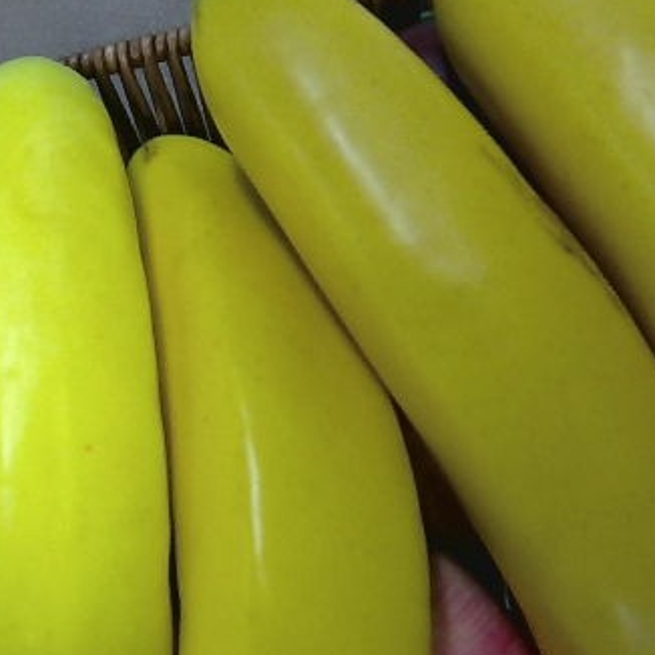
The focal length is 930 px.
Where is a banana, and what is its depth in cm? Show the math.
Location: (497, 336)
Edges: (398, 398), (601, 279)
Span in the image = √((601 − 398)² + (398 − 279)²) = 235 px
Real span ≈ 3.7 cm
Distance = focal length × real span ÷ span in the image = 930 × 3.7 ÷ 235 = 14.6 cm
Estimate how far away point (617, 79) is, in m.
0.146
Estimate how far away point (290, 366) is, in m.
0.156
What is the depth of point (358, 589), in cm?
14.3
